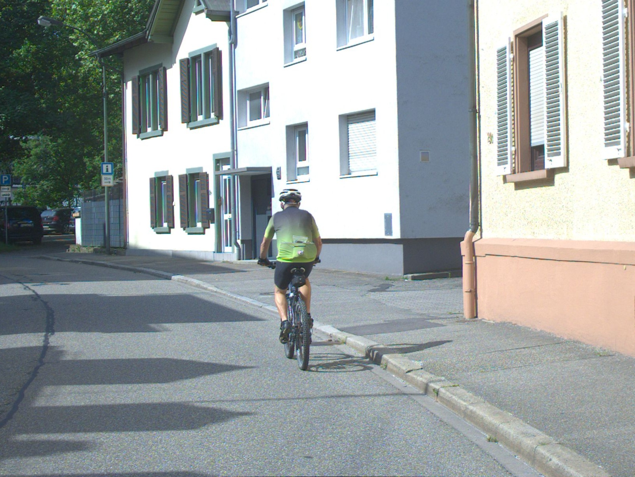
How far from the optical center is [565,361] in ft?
39.9

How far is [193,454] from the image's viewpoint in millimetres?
8759

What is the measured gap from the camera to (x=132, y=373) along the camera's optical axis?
1312 cm

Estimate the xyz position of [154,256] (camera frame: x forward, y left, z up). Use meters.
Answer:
(40.73, 4.87, -0.55)

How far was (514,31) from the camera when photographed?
51.4ft

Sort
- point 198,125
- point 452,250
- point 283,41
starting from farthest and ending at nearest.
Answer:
point 198,125, point 283,41, point 452,250

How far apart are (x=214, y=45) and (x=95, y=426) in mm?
29008

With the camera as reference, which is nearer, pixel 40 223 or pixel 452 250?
pixel 452 250

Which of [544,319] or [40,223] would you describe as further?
[40,223]

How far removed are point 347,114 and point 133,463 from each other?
73.3 ft

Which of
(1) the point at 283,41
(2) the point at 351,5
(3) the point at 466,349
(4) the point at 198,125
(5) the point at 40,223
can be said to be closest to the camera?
(3) the point at 466,349

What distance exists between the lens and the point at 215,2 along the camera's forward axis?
117ft

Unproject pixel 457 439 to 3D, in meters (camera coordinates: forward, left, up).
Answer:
(9.28, -0.96, -1.36)

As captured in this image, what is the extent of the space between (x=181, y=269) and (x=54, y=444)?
962 inches

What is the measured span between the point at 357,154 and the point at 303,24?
445cm

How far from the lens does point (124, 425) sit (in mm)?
9900

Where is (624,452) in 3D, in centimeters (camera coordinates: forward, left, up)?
(797, -180, -124)

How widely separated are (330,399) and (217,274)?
19901 mm

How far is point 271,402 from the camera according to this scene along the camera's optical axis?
1125cm

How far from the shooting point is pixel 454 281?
27291 millimetres

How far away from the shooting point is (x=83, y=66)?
56115mm

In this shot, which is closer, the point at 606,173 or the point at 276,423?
the point at 276,423

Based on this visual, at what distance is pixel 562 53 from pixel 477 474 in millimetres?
6507
